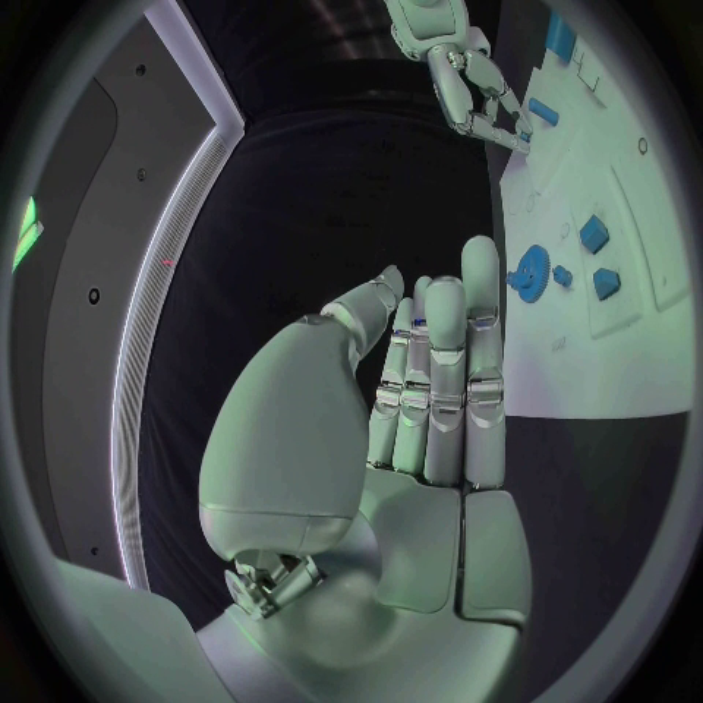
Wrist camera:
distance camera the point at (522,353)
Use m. around 0.208 m
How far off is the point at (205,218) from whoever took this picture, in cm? around 101.3 cm
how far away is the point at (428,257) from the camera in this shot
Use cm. around 59.4 cm
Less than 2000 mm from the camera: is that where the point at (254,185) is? yes
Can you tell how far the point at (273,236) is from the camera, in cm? around 77.7 cm
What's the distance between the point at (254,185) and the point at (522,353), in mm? around 1302 mm
